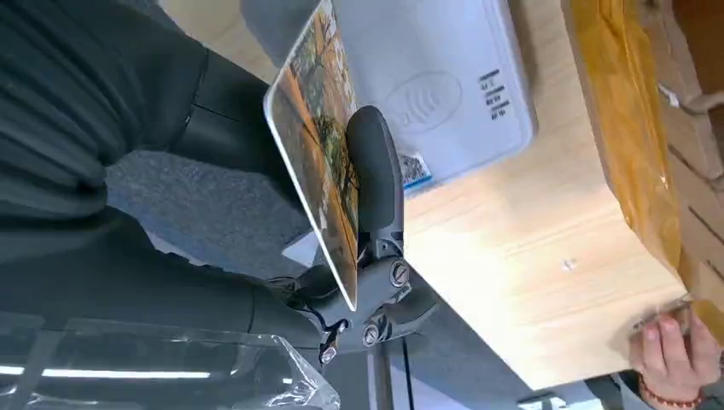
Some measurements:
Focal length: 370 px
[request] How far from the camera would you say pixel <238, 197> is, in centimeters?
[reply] Approximately 123.6 centimeters.
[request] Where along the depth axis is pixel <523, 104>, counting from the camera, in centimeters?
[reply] Approximately 15.9 centimeters.
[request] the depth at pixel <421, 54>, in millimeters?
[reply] Approximately 142 millimeters.
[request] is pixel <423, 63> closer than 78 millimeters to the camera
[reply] No.
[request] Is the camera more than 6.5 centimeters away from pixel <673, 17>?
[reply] Yes.
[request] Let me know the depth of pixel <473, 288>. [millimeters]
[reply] Approximately 320 millimeters.
